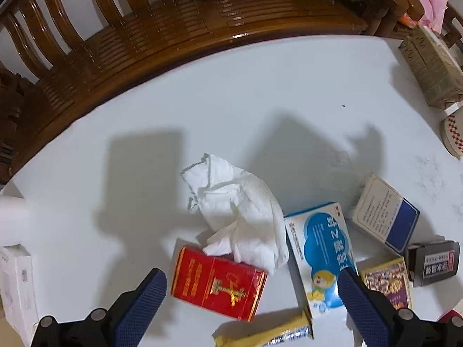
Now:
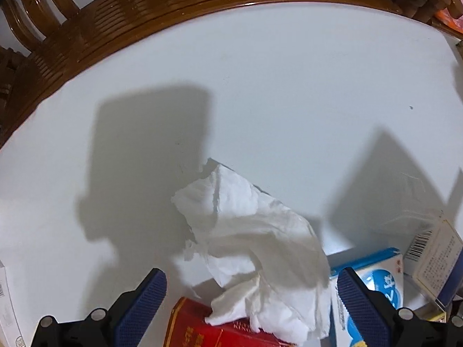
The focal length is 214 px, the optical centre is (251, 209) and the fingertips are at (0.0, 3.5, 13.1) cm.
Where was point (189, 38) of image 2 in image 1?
[184, 80]
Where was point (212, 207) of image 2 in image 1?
[206, 178]
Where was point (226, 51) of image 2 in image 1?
[210, 86]
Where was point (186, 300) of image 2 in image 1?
[190, 244]
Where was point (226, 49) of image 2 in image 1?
[211, 85]
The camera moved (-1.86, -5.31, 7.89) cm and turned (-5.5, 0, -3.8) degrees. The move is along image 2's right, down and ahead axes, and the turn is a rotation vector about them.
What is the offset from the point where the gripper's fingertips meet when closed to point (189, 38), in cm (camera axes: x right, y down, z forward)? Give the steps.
Match in image 1: (184, 80)
Lens distortion: too large to triangulate
Depth ~ 13.6 cm
Right of the camera ~ -5.3 cm
Down from the camera ~ -14.8 cm
Offset = (right, down, depth) - fingertips = (-5.3, -14.8, 13.6) - (0.0, 3.5, 13.1) = (-5.3, -18.3, 0.5) cm
Between the fingers? no
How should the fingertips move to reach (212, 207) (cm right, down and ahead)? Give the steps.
Match in image 1: (206, 178)
Lens distortion: small
Corrected for the turn = (206, 178) rotated by (5.5, 0, 3.8) degrees = (208, 154)
Parallax in y = 154 - 207 = -53 px
Pixels from centre = 154 - 209 = -55 px
Depth = (focal length * move down - pixels from centre * move ahead) / parallax = (214 * (-5.31) - (-55) * 7.89) / (-53) = (-1136.34 - (-433.95)) / (-53) = -702.39 / (-53) = 13.3 cm
Right of the camera = (x - centre x) * depth / focal length = (212 - 251) * 13.3 / 214 = -2.4 cm
Down from the camera = (y - centre y) * depth / focal length = (207 - 209) * 13.3 / 214 = -0.1 cm
Offset = (right, down, depth) - fingertips = (-2.4, -0.1, 13.3) - (0.0, 3.5, 13.1) = (-2.4, -3.6, 0.2) cm
Between the fingers? no
